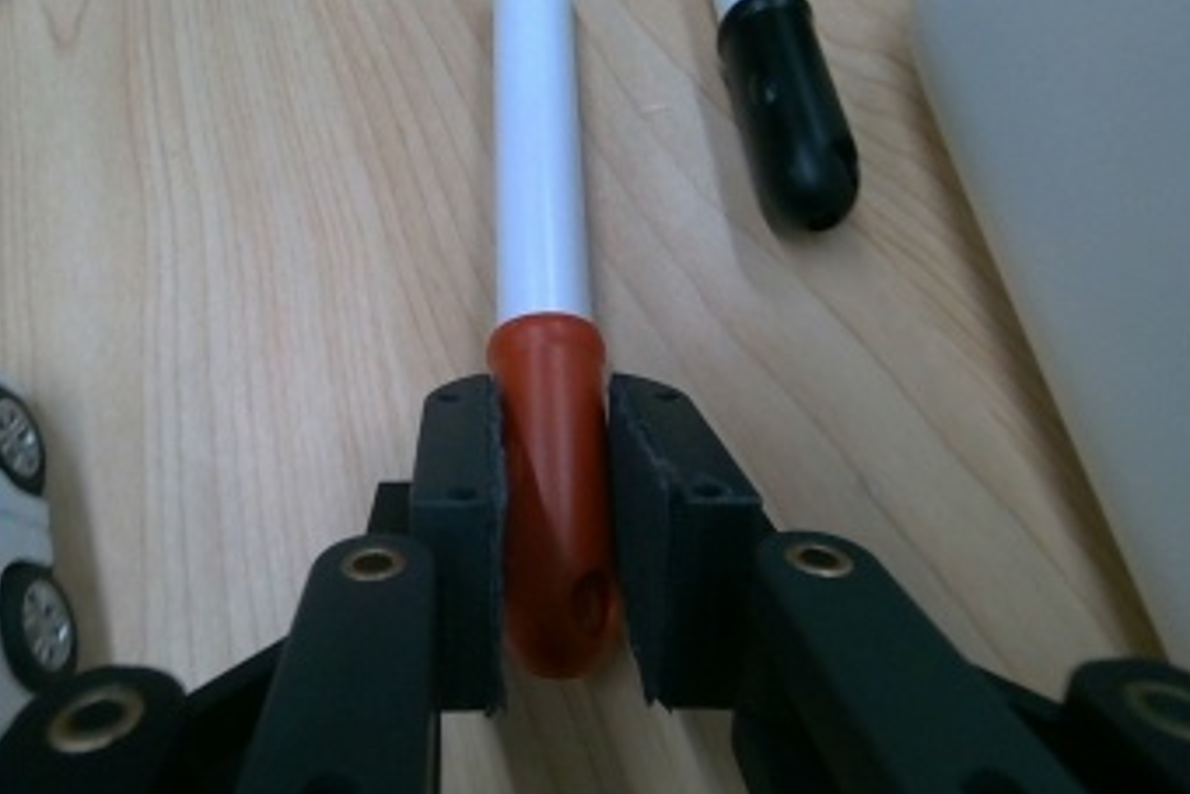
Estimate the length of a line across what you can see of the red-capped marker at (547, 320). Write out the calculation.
True span ≈ 1.1 cm
Opposite edges: (500, 324), (590, 318)
Span in the image = √((590 - 500)² + (324 - 318)²) = 90 px
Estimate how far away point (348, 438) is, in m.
0.117
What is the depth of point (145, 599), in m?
0.107
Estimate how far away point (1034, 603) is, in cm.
10.7
